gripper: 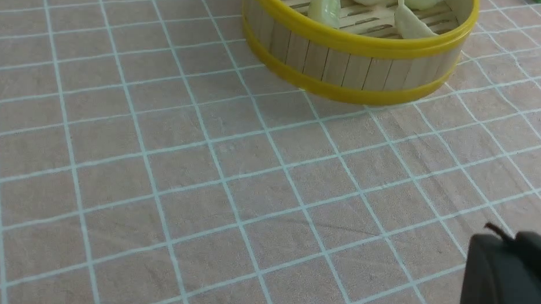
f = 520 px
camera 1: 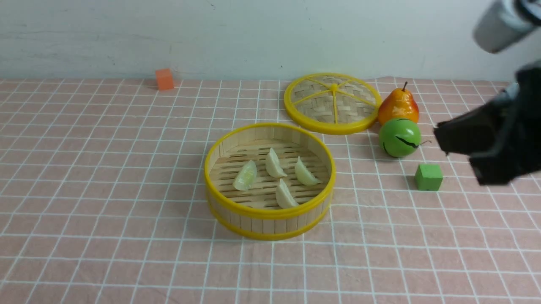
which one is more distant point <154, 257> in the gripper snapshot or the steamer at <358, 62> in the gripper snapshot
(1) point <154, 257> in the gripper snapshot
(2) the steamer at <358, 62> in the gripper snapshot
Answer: (2)
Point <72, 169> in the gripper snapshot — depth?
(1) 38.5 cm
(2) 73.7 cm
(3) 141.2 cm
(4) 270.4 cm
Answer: (1)
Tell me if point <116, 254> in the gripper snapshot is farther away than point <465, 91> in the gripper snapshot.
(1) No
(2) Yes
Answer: (1)
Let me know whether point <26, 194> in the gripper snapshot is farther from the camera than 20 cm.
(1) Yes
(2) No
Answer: (1)
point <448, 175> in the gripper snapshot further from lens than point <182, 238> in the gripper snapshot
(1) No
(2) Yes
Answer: (2)
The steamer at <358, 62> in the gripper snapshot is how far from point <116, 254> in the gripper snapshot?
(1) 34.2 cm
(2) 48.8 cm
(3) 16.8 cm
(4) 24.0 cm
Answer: (4)
